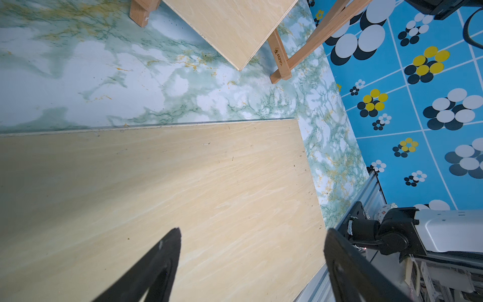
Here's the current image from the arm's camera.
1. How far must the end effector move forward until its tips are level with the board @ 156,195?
0.092 m
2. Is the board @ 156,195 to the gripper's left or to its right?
Left
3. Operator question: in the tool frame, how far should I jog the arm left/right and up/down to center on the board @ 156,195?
Left by 0.113 m and down by 0.058 m
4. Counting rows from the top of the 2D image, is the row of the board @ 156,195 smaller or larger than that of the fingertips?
Smaller
